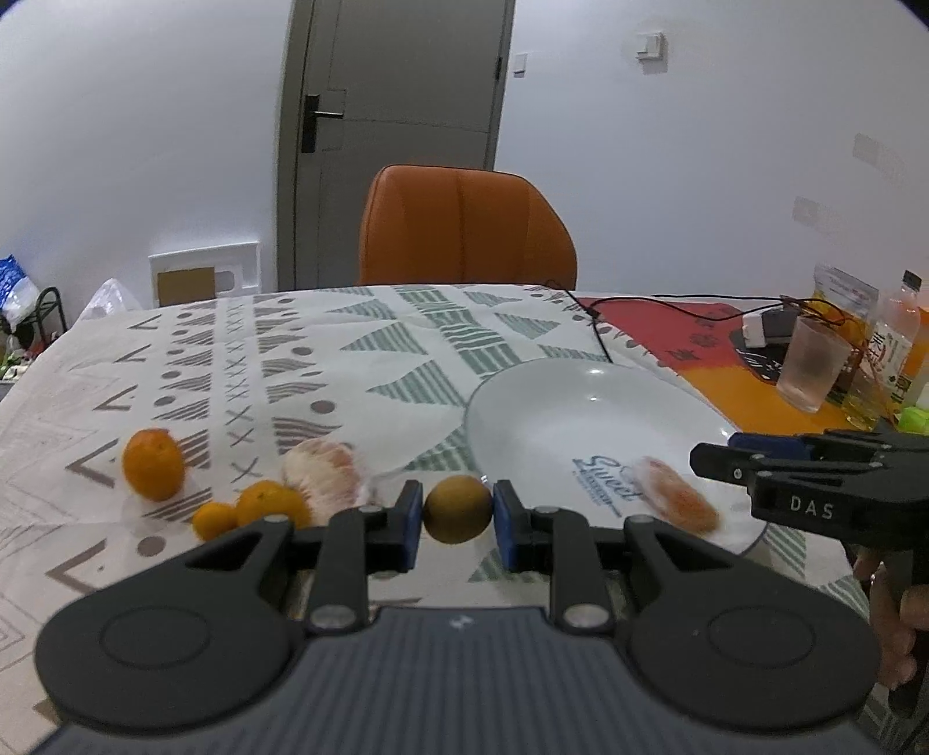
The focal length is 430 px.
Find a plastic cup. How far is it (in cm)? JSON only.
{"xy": [817, 355], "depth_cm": 37.9}
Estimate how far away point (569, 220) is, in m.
1.314
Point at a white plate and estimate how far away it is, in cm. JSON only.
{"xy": [562, 428], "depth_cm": 30.9}
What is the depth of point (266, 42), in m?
1.070
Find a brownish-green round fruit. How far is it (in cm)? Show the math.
Position in the image: (456, 512)
Edges: (457, 475), (457, 543)
Size in pixels = 543 − 475 = 68 px
Real size ≈ 2.2 cm
Depth = focal length × real size / size in pixels = 430 × 2.2 / 68 = 13.9 cm
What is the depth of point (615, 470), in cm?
27.7
